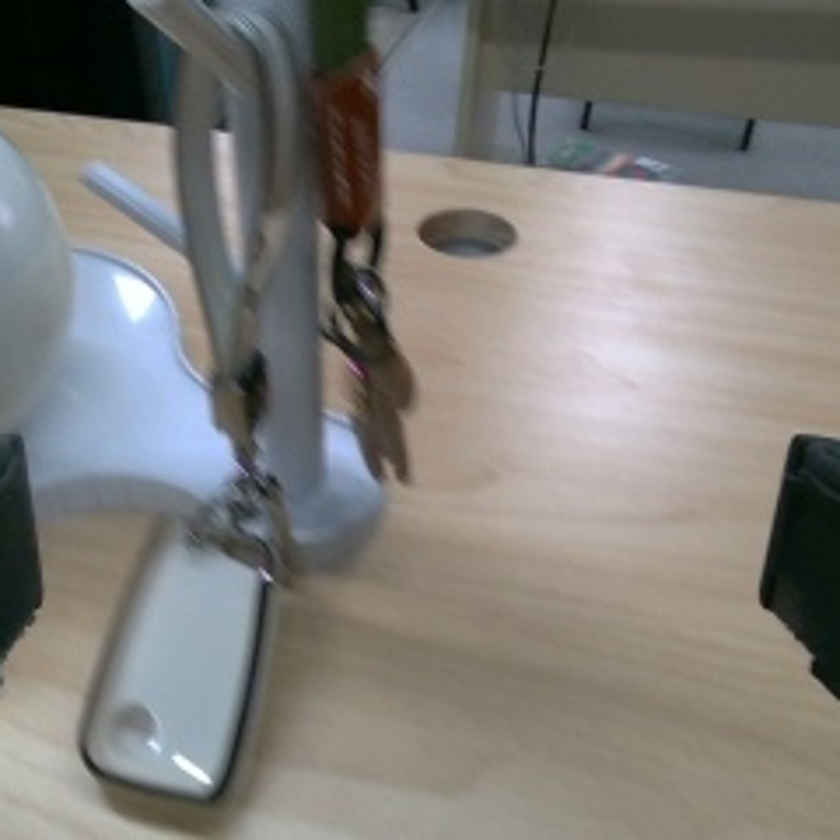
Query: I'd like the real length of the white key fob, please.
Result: 5.7 centimetres
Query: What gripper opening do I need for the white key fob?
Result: 4.0 centimetres
